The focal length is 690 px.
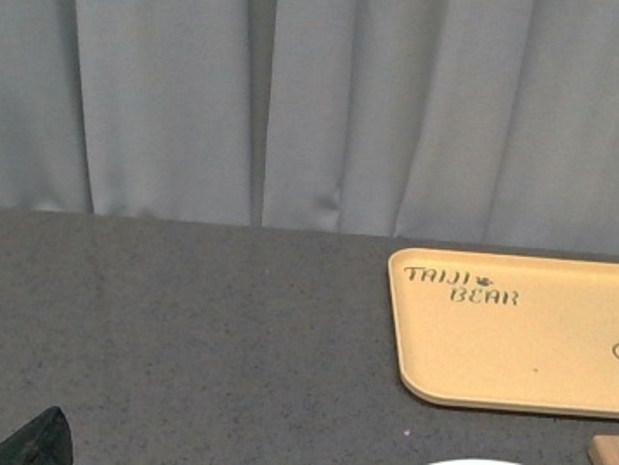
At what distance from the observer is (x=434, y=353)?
0.570 metres

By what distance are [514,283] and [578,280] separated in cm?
7.2

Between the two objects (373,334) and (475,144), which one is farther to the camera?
(475,144)

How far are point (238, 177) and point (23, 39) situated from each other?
242mm

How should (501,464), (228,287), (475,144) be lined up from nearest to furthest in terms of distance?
(501,464) → (228,287) → (475,144)

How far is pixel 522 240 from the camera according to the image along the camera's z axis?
2.476ft

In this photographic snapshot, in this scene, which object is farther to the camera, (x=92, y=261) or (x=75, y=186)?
(x=75, y=186)

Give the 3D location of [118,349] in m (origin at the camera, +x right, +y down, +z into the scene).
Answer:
(-0.154, 0.094, 0.548)

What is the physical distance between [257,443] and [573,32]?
46.2 cm

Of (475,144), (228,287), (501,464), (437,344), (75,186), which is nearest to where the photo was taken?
(501,464)

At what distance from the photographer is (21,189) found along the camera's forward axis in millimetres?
755

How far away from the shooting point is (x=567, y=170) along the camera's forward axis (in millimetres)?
715

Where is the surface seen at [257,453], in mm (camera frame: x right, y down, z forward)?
(-35, 149, 455)

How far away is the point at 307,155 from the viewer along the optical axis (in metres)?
0.711

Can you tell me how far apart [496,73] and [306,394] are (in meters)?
0.347

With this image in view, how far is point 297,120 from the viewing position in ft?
2.271

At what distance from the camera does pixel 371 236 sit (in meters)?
0.758

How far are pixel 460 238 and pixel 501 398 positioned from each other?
25.4 centimetres

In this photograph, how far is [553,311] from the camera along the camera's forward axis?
25.36 inches

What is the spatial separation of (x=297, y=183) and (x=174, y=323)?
0.709 feet

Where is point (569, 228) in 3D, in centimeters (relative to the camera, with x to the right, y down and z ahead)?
(27.7, -0.3, 74.7)

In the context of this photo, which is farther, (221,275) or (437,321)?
(221,275)

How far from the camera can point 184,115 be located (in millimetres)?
700
